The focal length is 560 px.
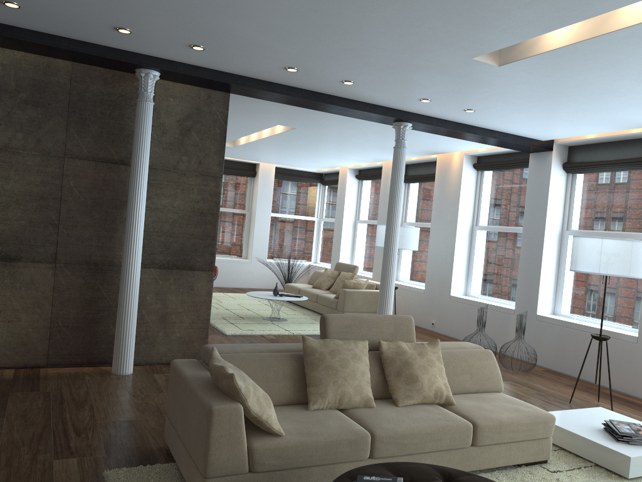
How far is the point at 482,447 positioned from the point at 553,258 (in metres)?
4.59

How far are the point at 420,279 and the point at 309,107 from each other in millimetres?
5164

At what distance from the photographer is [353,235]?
501 inches

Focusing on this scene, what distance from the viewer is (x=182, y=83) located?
18.5 feet

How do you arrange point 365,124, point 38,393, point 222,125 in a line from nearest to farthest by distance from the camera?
point 38,393, point 222,125, point 365,124

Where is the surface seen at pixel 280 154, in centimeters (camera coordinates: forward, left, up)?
(1119, 81, 175)

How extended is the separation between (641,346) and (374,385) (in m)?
3.94

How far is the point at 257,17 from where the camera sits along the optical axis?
3929mm

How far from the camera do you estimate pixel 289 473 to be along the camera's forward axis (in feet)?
10.1

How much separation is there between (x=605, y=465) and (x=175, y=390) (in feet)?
10.1

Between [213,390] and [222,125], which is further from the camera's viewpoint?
[222,125]

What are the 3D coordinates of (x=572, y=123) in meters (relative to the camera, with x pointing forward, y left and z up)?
(6.28, -2.84, 1.32)

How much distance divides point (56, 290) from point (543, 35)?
4755mm

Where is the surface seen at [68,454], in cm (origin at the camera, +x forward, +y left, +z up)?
(348, 158, -133)

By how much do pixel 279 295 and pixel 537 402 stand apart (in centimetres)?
450

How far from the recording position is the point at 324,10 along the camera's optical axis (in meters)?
3.70

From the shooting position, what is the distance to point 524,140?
7252 millimetres

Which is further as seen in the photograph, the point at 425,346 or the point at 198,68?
the point at 198,68

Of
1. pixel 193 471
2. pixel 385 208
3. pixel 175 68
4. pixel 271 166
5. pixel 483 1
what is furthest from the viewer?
pixel 271 166

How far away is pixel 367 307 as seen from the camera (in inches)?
374

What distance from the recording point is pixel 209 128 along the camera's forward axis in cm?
583

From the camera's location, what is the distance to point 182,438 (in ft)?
10.8

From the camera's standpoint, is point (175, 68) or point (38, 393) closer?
point (38, 393)
